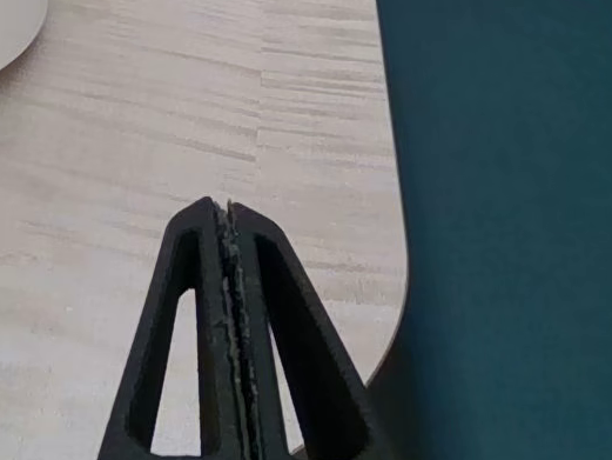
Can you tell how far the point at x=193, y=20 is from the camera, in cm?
42.5 centimeters
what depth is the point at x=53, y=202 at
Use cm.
30.7 centimeters
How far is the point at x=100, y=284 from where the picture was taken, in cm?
28.1 centimeters
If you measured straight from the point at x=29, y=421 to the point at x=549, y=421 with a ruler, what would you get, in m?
0.493 meters
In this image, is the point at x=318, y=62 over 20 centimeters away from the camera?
Yes
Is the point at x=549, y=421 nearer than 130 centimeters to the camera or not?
Yes
